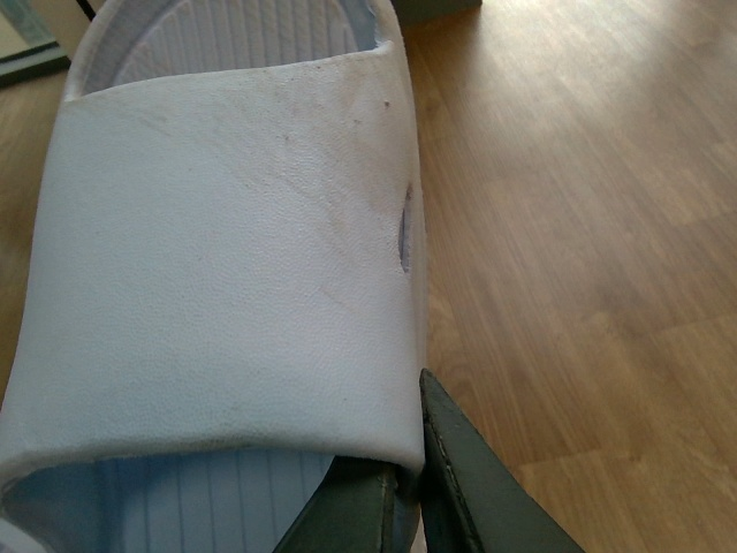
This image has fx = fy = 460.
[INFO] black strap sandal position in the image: not found
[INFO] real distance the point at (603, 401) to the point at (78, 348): 53.2 cm
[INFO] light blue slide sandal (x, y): (232, 255)
